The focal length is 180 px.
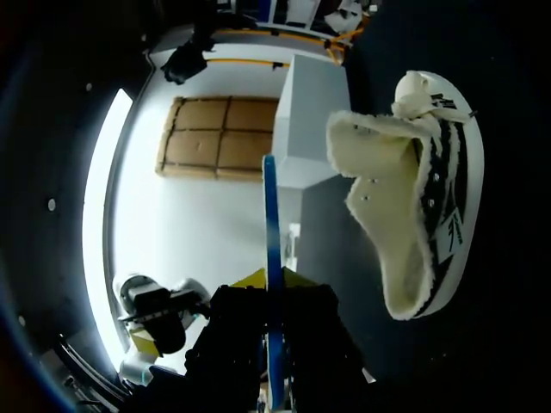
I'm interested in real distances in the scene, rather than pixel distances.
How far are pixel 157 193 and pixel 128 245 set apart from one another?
2.034ft

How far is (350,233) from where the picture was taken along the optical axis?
33.4 cm

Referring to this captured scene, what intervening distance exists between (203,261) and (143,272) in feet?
2.214

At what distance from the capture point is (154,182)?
4.623 ft

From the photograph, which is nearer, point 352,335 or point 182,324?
point 182,324

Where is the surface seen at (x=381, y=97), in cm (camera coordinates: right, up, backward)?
(18.5, 18.5, -23.7)

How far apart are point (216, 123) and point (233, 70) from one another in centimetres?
74.0

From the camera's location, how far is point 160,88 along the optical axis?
1.450 meters

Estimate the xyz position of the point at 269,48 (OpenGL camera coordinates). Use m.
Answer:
(-0.067, 1.700, -1.452)

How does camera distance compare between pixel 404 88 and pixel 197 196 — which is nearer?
pixel 404 88

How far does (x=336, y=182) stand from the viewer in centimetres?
42.5

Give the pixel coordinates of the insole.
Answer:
(273, 259)

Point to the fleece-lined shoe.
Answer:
(422, 198)

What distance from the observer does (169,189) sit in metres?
1.430

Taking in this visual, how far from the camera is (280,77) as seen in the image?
1583 millimetres

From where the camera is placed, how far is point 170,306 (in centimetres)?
20.3

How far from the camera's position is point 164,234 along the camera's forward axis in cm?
139.4

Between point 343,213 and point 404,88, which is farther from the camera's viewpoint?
point 343,213

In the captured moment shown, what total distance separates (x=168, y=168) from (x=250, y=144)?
74.5 centimetres
